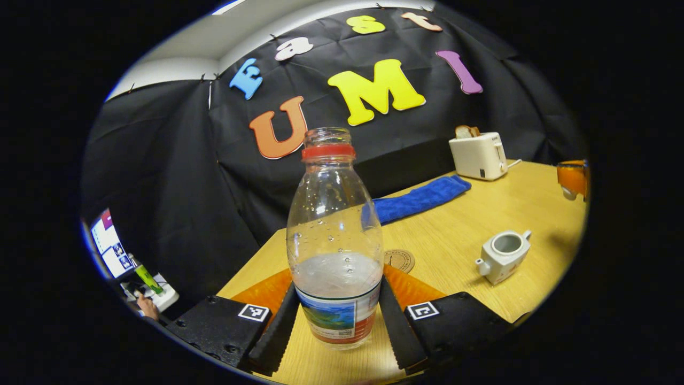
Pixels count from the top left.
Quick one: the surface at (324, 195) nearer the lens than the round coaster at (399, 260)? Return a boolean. True
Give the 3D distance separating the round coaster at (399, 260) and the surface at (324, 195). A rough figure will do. Approximately 23 centimetres.
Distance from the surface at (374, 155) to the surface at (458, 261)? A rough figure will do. They're about 48 centimetres apart.
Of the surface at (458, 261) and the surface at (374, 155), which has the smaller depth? Should be the surface at (458, 261).
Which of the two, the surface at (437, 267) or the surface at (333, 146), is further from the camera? The surface at (437, 267) lies farther out.
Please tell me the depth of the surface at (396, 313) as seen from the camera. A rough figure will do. Maybe 7 centimetres.
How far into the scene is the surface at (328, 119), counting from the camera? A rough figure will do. Depth: 60 centimetres.
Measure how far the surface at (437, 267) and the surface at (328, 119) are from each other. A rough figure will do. My estimate is 63 centimetres.
